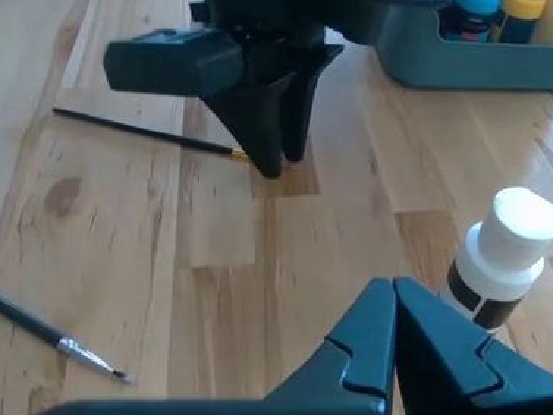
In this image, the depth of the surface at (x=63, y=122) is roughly 34.9 cm.
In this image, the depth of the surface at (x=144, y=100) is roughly 36.8 cm.
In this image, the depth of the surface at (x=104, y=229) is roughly 28.8 cm.
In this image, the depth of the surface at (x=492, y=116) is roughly 36.8 cm.
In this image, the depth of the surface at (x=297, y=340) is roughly 24.1 cm.
